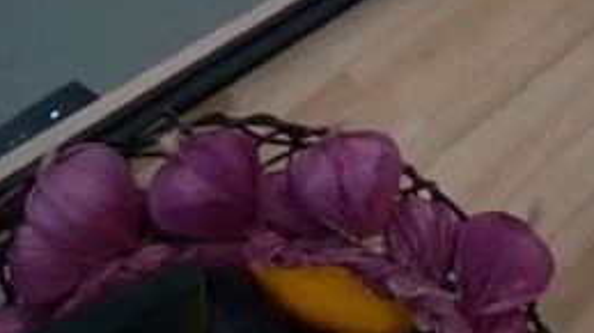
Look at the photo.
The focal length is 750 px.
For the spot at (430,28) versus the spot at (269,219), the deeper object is the spot at (430,28).
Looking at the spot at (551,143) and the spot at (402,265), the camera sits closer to the spot at (402,265).
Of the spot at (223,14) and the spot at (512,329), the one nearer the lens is the spot at (512,329).
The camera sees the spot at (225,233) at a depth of 12.6in.
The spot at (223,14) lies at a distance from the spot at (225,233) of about 49.8in.
